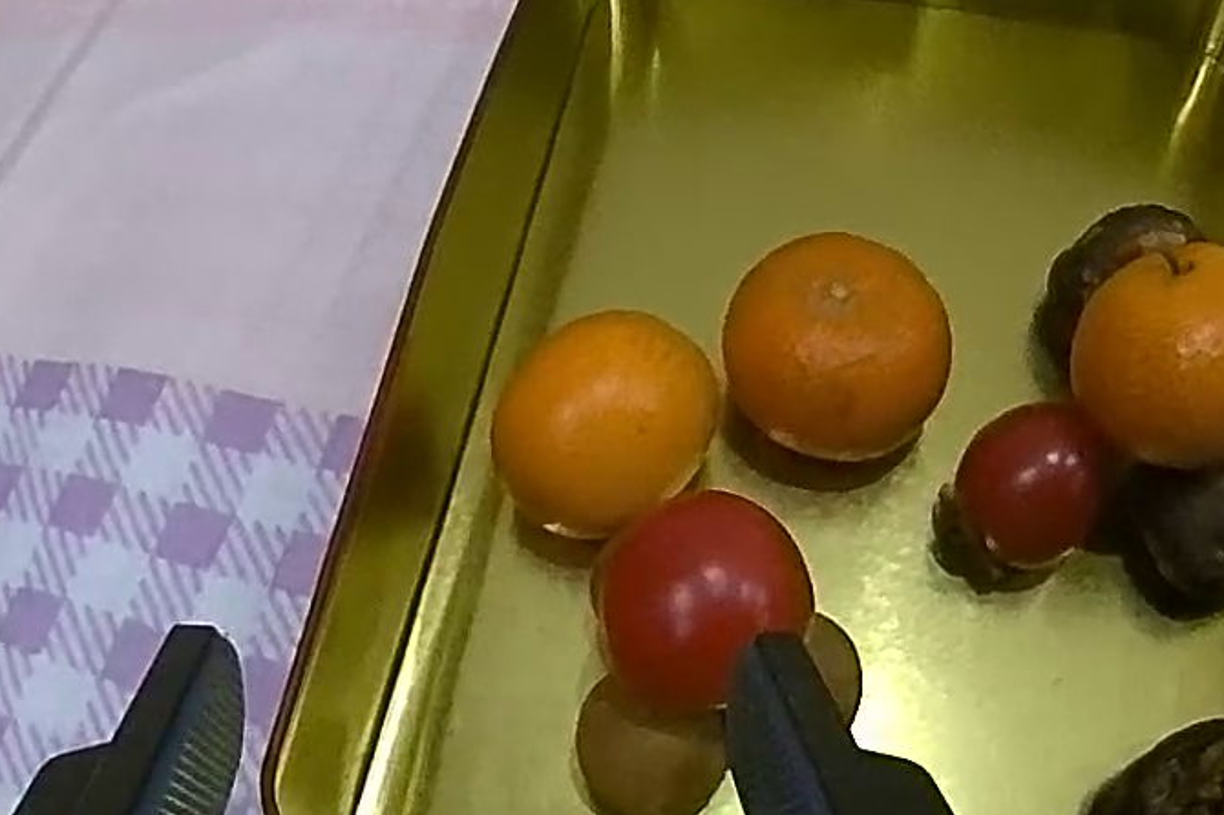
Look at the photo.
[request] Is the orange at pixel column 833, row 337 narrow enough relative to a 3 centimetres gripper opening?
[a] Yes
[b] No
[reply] [b]
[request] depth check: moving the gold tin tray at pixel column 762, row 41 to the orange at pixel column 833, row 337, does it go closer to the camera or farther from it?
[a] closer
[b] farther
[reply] [a]
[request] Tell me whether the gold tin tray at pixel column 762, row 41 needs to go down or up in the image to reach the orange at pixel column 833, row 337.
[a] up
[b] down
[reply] [b]
